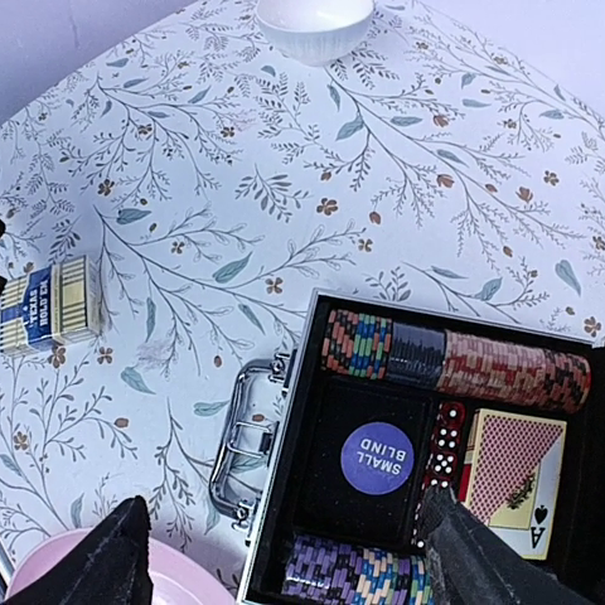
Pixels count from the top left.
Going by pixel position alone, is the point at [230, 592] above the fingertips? No
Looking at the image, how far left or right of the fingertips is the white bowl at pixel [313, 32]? Right 29 mm
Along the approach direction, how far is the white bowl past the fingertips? 345 mm
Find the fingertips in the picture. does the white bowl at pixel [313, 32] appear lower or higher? Higher
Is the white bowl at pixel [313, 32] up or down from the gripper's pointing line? Up
